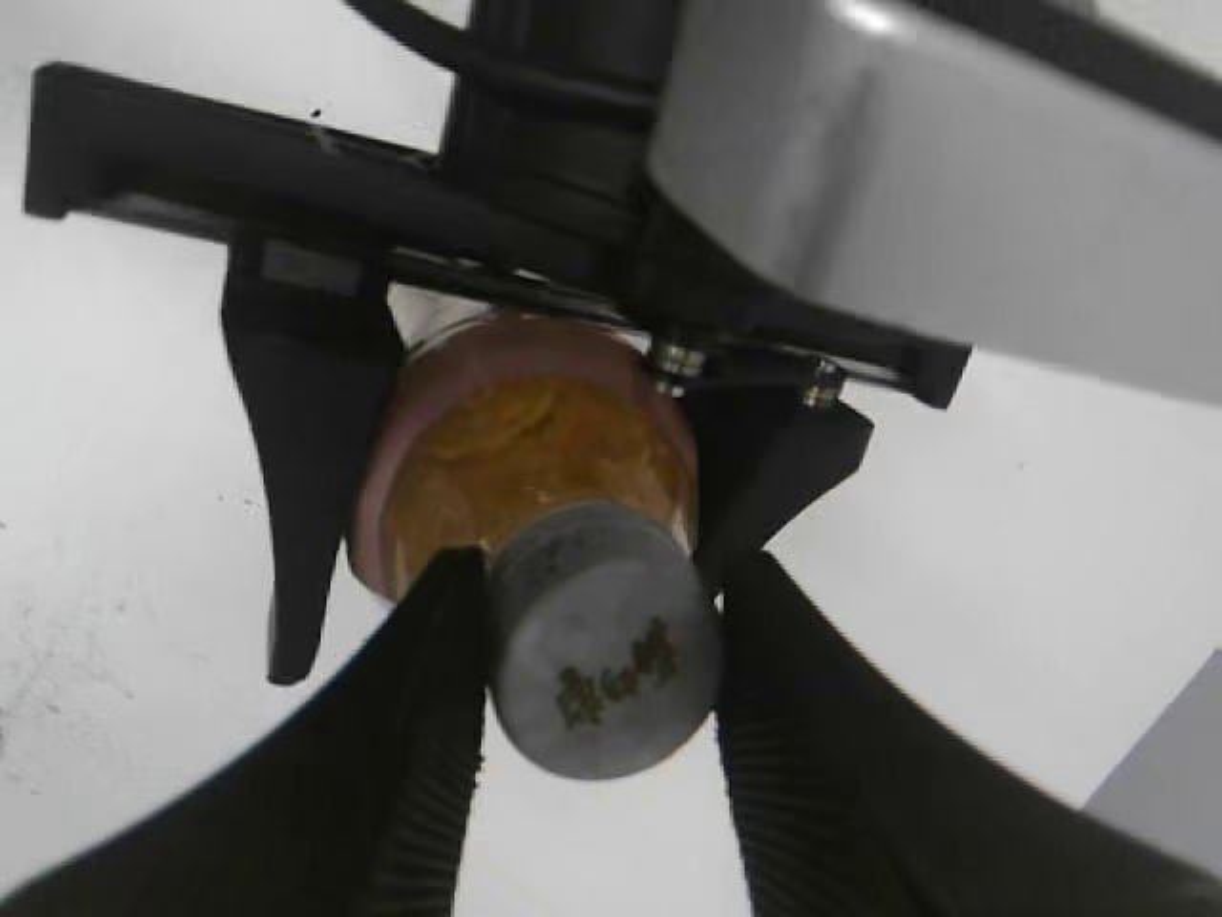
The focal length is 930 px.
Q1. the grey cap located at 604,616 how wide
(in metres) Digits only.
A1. 0.025

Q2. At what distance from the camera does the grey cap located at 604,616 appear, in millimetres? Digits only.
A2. 102

